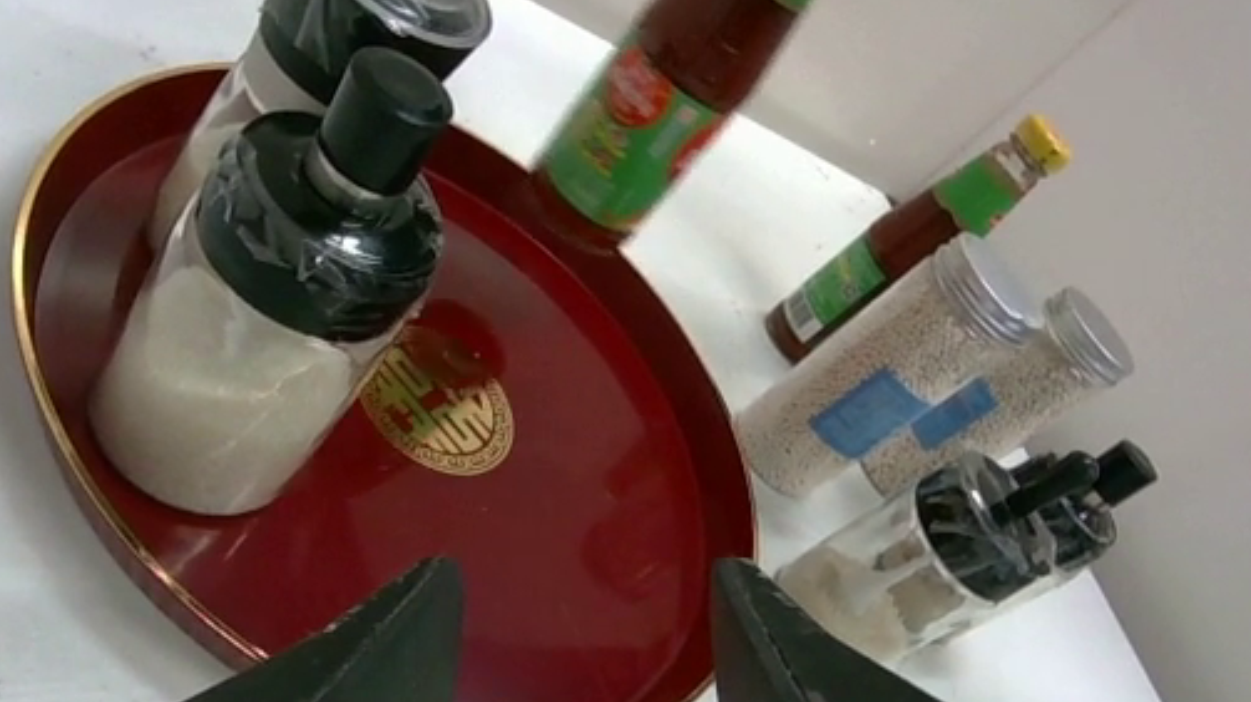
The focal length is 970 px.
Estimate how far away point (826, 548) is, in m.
0.445
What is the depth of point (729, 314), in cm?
58.4
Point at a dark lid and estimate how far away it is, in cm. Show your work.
Position in the image: (391, 108)
Opposite edges: (348, 177), (416, 64)
Span in the image = sqrt((416 - 348)**2 + (177 - 64)**2) = 132 px
True span ~ 3.0 cm
Distance = focal length * true span / span in the image = 970 * 3.0 / 132 = 22.0 cm
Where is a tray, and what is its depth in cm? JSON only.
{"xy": [540, 439], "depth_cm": 40.8}
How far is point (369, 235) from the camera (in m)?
0.229
